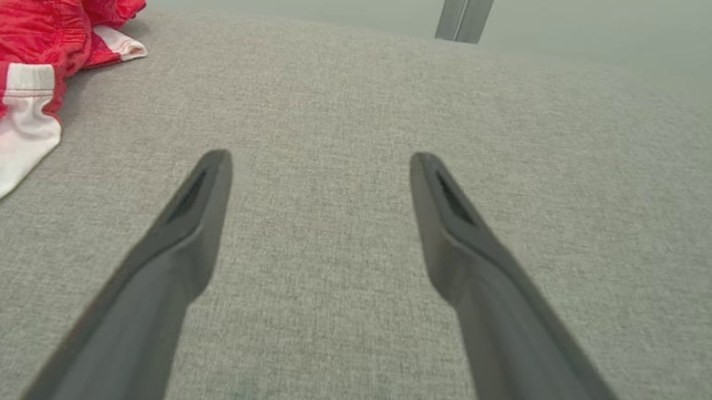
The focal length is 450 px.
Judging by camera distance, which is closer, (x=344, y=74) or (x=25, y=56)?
(x=25, y=56)

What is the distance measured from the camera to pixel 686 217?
0.26 m

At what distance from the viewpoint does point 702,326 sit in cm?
21.1

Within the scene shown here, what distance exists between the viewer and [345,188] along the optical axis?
23.3 cm

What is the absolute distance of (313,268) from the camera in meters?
0.20

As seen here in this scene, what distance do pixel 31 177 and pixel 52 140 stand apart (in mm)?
26

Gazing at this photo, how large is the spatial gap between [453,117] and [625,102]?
0.15 meters

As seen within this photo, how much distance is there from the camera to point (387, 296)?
0.640 ft

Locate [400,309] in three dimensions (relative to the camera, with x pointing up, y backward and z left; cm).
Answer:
(-4.4, -19.2, -1.8)

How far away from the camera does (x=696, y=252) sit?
240 mm

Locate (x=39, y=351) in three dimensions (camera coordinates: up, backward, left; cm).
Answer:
(-5.6, -15.7, 11.6)

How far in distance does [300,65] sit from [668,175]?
0.25 m

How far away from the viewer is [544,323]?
71 mm

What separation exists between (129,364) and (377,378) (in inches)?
4.94

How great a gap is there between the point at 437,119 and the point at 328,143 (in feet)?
0.26

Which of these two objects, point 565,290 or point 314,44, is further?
point 314,44

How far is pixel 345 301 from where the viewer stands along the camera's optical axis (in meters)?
0.19

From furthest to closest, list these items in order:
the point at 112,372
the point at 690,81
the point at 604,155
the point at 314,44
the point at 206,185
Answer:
the point at 690,81, the point at 314,44, the point at 604,155, the point at 206,185, the point at 112,372

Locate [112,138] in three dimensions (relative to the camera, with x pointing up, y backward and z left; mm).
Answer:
(34, -235, 137)

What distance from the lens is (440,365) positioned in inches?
7.10

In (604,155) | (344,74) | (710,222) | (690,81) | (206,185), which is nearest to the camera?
(206,185)

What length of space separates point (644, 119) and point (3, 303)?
1.305 ft
